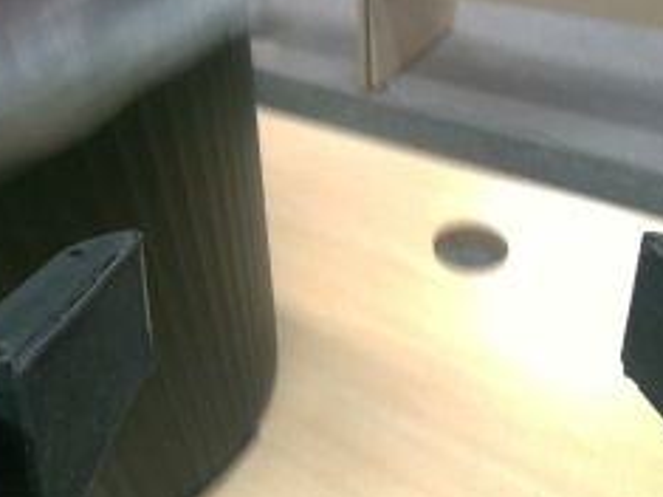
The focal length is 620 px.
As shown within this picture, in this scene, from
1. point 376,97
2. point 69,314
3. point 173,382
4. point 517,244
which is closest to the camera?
point 69,314

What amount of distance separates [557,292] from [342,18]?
2.132 metres

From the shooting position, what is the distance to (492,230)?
1.365 ft

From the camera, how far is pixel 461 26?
2.204m

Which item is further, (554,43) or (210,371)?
(554,43)

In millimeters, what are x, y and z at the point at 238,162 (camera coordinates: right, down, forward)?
(-34, -31, 223)

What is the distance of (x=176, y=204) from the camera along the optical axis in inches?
7.63

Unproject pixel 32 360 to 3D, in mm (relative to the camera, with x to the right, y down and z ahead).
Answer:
(-31, 11, 63)

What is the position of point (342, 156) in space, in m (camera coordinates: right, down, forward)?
(0.009, -0.074, 0.491)

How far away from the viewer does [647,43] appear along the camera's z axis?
203.2 cm

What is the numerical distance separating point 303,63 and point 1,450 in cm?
208.4

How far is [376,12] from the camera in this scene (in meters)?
1.736

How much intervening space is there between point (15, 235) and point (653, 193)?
5.023ft

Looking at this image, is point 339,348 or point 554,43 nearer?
point 339,348

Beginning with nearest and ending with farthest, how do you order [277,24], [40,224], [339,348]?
[40,224]
[339,348]
[277,24]

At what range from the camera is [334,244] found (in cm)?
41.4

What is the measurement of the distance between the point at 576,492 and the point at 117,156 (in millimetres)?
244

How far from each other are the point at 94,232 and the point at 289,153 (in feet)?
1.101

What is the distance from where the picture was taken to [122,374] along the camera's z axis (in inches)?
3.38

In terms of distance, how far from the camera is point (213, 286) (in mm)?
229

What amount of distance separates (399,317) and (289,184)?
15.4 cm

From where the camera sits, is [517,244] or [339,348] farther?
[517,244]

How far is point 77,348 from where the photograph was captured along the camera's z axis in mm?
73
